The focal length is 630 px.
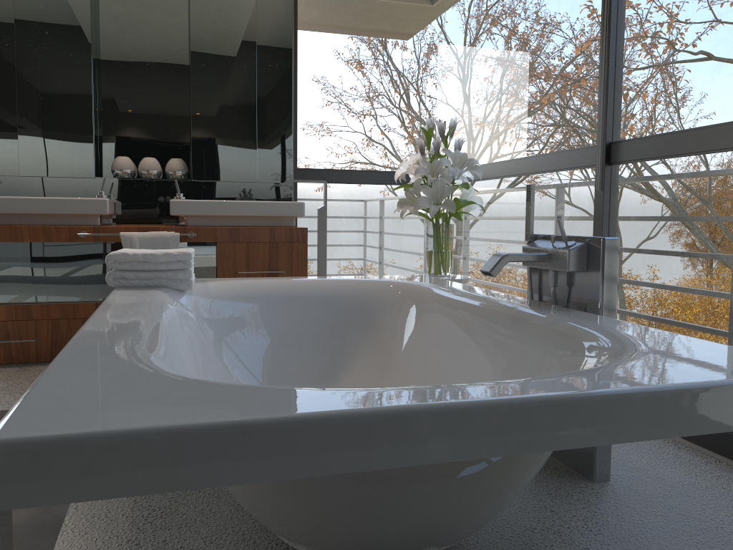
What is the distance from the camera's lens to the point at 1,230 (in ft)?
10.4

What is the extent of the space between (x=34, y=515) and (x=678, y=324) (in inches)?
174

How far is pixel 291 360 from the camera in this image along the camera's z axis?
253 cm

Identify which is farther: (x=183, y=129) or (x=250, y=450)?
(x=183, y=129)

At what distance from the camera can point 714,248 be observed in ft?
39.4

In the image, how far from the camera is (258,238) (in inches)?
140

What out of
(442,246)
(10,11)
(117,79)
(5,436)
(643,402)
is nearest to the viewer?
(5,436)

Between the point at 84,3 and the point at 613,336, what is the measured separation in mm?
3490

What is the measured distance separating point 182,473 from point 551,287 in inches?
57.2

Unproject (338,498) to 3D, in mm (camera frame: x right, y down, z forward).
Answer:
(-50, 407, 1124)

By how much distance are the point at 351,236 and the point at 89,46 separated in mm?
3557

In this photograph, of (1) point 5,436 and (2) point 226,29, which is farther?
(2) point 226,29

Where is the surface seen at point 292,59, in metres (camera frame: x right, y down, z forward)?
(-0.47, -1.31, 3.99)

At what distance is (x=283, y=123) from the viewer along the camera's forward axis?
4.00 metres

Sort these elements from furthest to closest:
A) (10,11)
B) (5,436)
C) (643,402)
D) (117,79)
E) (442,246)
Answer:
(117,79) > (10,11) > (442,246) > (643,402) > (5,436)

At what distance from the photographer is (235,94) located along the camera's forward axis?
153 inches

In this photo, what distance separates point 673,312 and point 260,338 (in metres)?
52.9

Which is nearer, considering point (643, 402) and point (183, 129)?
point (643, 402)

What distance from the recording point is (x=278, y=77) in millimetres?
3976

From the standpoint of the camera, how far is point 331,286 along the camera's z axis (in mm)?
2661

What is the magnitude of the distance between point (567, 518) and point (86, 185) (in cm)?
319

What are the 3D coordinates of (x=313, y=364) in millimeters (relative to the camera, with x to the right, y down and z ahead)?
(-214, 385, 2542)

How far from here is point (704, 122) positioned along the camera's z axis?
137 inches
